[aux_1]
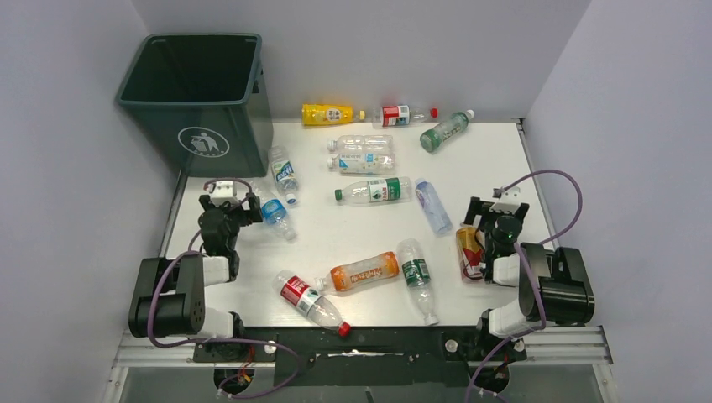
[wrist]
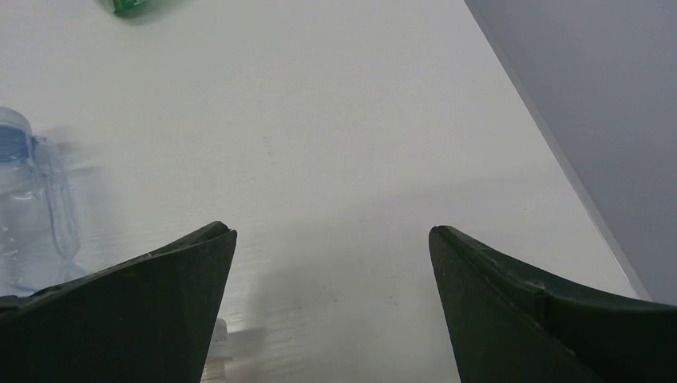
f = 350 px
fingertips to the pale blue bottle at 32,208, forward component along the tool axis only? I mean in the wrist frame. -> Roughly 4.4 centimetres.
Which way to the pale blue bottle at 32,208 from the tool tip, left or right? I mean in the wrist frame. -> Left.
